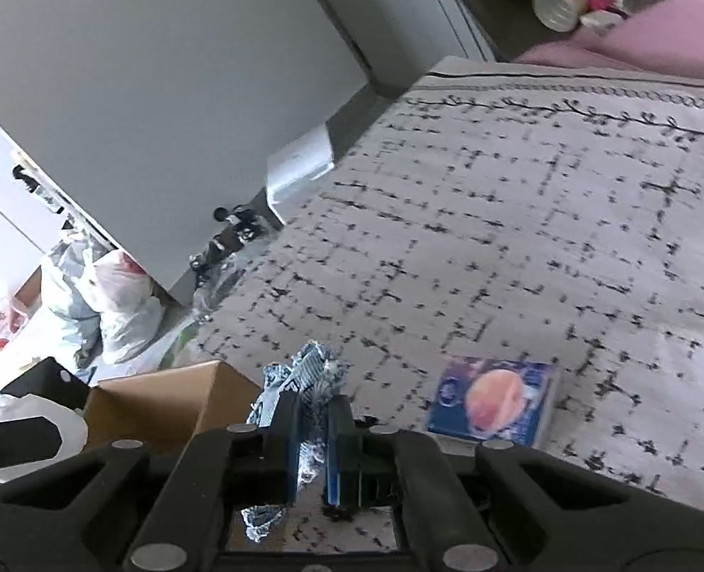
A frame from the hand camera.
**Let me check the distance from pixel (x=112, y=67) to pixel (x=107, y=499). (Unit: m)**
1.361

**What depth would a depth sensor at the camera report for pixel (x=107, y=499) (m)?**
0.067

**What's the distance between pixel (x=638, y=180) and pixel (x=562, y=396) (m)?**
0.171

**Determine whether pixel (x=562, y=396) is positioned at a distance of less than 0.1 m from the camera.**
Nope

